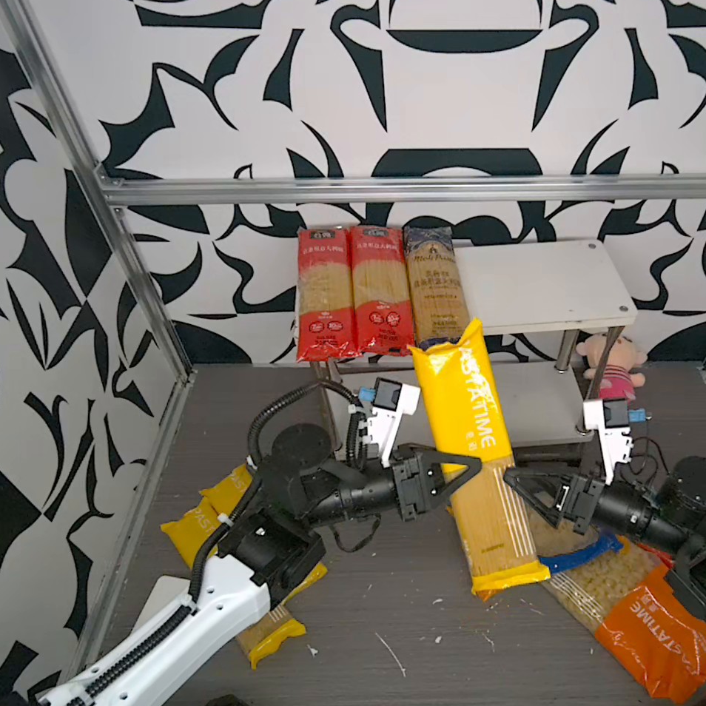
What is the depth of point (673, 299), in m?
1.163
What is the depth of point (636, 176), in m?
0.971
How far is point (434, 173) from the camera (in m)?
0.959
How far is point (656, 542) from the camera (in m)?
0.590
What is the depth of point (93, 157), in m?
0.914
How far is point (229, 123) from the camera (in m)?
0.886
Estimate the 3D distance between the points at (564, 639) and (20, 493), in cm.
82.6
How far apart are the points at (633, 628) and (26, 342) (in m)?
0.981
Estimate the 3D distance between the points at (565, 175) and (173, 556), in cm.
92.8
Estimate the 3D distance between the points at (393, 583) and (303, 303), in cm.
47.0
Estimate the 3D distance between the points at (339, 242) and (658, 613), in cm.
76.3
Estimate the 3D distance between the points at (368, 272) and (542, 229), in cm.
38.9
